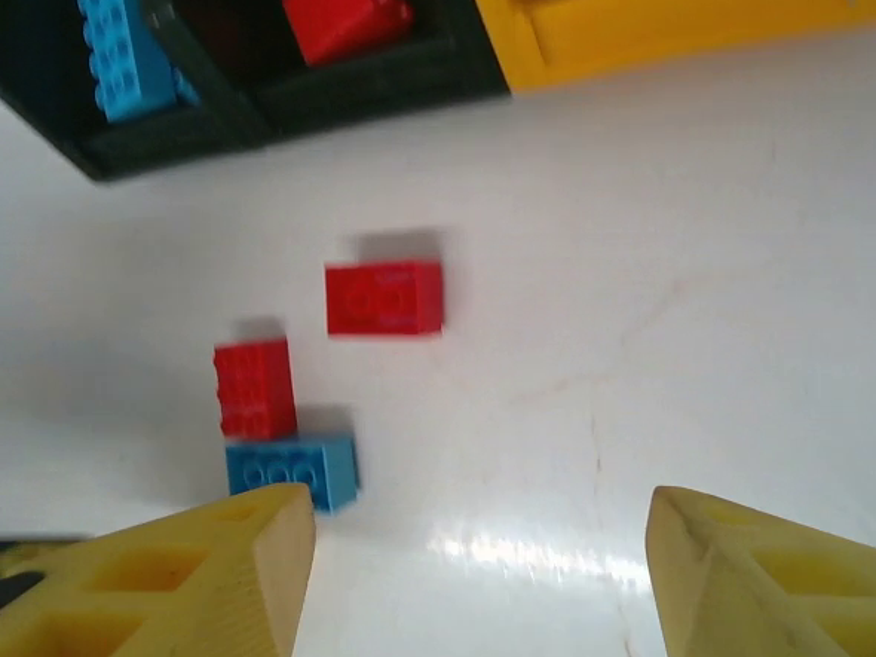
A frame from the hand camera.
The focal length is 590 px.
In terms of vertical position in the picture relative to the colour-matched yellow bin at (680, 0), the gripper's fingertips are further down.
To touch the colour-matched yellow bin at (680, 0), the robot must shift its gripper 0.06 m to the right, 0.08 m up and 0.13 m forward.
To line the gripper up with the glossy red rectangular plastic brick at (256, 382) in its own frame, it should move 0.11 m to the left and 0.09 m down.
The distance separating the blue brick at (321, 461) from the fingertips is 0.19 m.
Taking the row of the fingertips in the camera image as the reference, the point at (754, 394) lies above it.
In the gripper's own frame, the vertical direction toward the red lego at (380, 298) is down.
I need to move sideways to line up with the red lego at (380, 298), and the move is 0.04 m to the left.
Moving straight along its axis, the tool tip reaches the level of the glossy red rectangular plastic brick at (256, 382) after 0.17 m.
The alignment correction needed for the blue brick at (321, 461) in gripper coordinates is 0.07 m to the left and 0.11 m down.
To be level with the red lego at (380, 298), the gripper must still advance 0.15 m.
